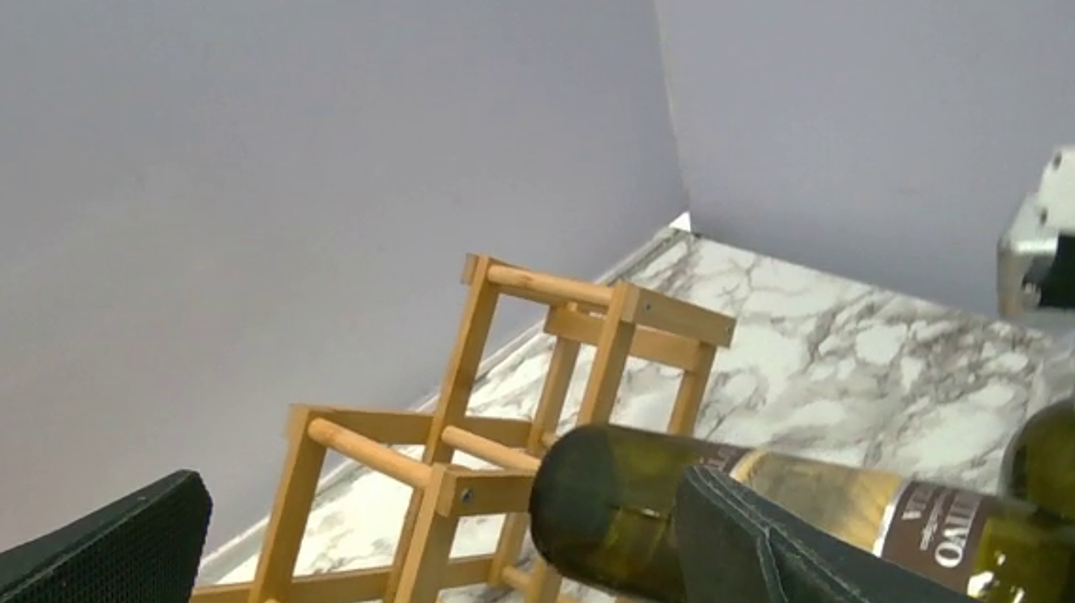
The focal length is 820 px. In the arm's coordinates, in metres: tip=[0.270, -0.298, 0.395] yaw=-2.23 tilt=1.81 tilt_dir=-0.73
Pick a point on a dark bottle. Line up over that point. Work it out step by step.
Dark bottle: pixel (1068, 449)
Spot straight below the gripper: below the picture
Offset right in the picture ≈ 0.204 m
Offset up in the picture ≈ 0.133 m
Picture right, in the arm's axes = (cos(yaw), sin(yaw)) = (cos(-2.23), sin(-2.23)) = (-0.612, -0.790)
Picture up, in the arm's axes = (-sin(yaw), cos(yaw)) = (0.790, -0.612)
Move = offset right · picture right + offset up · picture up = 0.204 · (-0.612, -0.790) + 0.133 · (0.790, -0.612) = (-0.020, -0.243) m
Goal = tip + move = (0.270, -0.298) + (-0.020, -0.243) = (0.250, -0.541) m
Length of the move = √((-0.020)² + (-0.243)²) = 0.244 m
Lined up to begin with (within 0.02 m)? 0.244 ≥ 0.02, so no
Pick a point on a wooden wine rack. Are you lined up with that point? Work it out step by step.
Wooden wine rack: pixel (628, 321)
Spot straight below the gripper: below the picture
Offset right in the picture ≈ 0.052 m
Offset up in the picture ≈ 0.261 m
Picture right, in the arm's axes = (cos(yaw), sin(yaw)) = (cos(-2.23), sin(-2.23)) = (-0.612, -0.790)
Picture up, in the arm's axes = (-sin(yaw), cos(yaw)) = (0.790, -0.612)
Move = offset right · picture right + offset up · picture up = 0.052 · (-0.612, -0.790) + 0.261 · (0.790, -0.612) = (0.174, -0.201) m
Goal = tip + move = (0.270, -0.298) + (0.174, -0.201) = (0.444, -0.499) m
Length of the move = √(0.174² + (-0.201)²) = 0.266 m
Lined up (within 0.02 m)? 0.266 ≥ 0.02, so no
